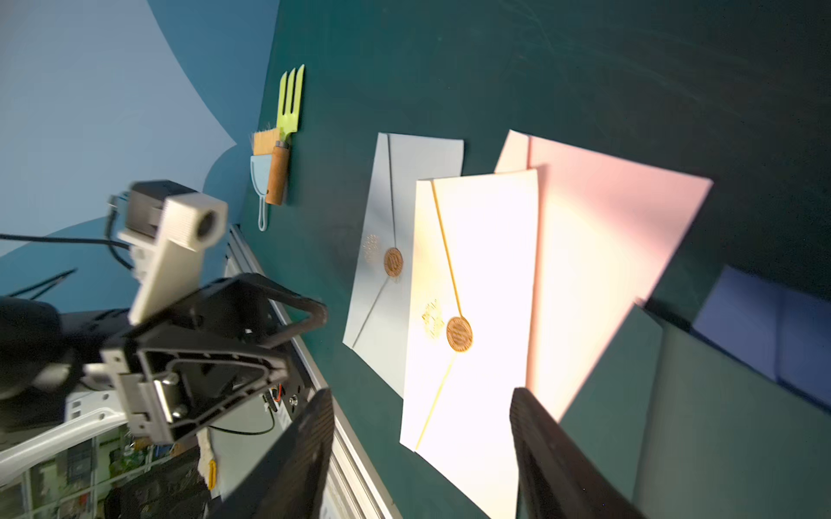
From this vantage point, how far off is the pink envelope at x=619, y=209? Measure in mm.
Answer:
159 mm
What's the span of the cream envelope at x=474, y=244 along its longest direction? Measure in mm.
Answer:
225 mm
